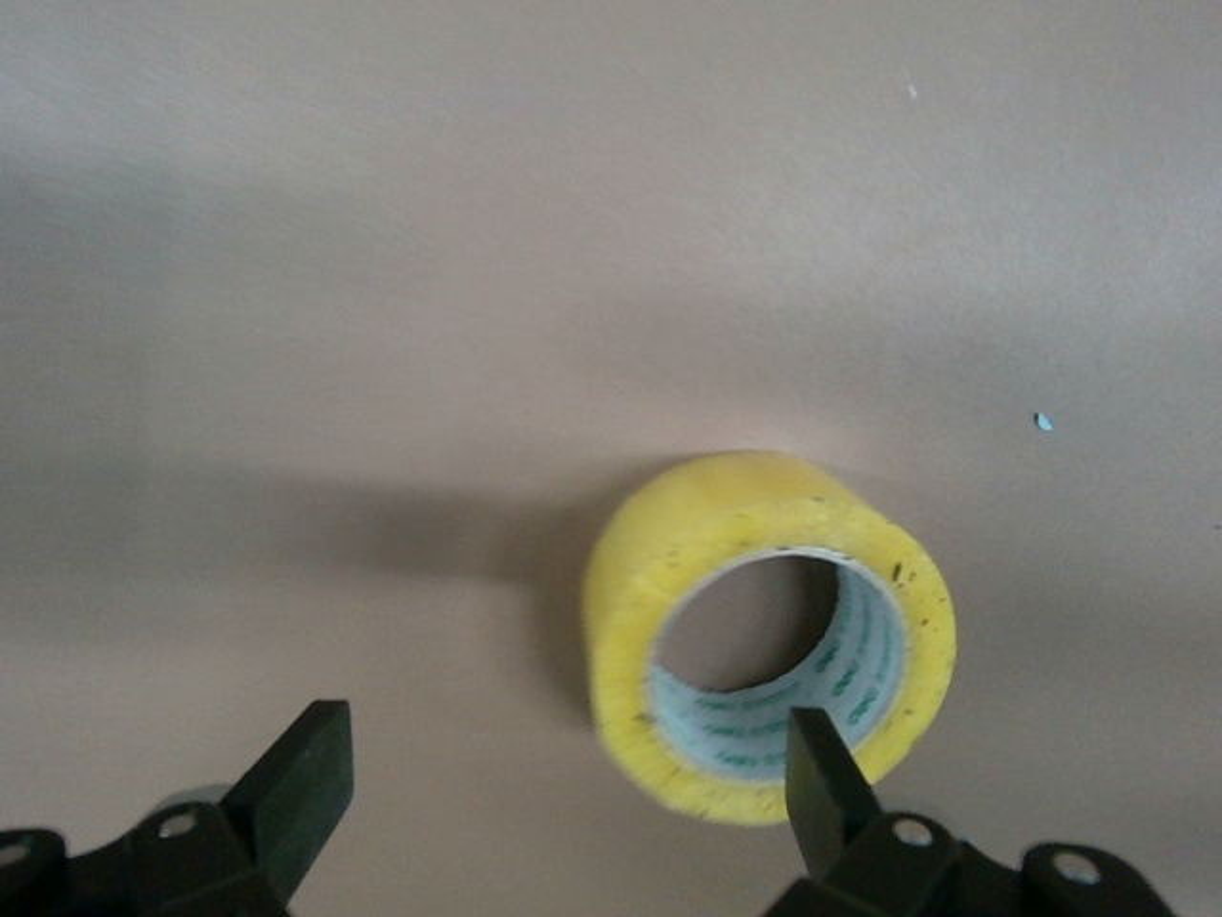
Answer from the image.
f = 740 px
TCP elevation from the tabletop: 8.5 cm
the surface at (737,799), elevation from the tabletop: 4.5 cm
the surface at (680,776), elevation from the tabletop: 4.6 cm
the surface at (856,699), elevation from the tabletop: 3.0 cm
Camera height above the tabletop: 22.5 cm
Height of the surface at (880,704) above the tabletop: 4.0 cm
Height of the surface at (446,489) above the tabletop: 0.0 cm
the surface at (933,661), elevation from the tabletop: 4.4 cm
